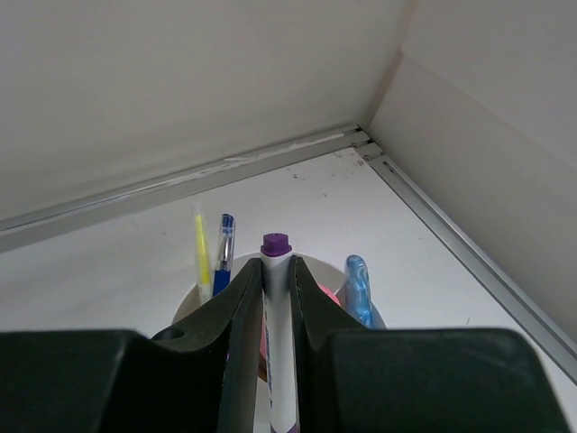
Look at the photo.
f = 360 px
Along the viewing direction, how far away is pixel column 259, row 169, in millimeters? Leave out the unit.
462
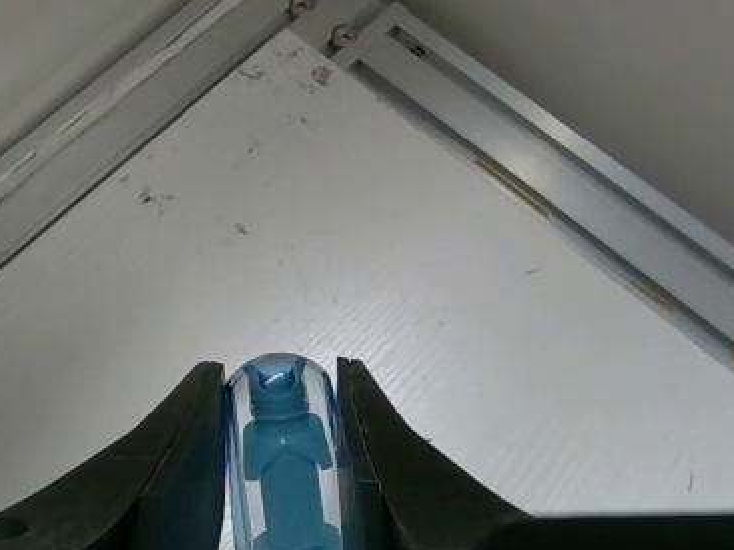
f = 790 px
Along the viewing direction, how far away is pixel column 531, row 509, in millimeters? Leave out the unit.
311
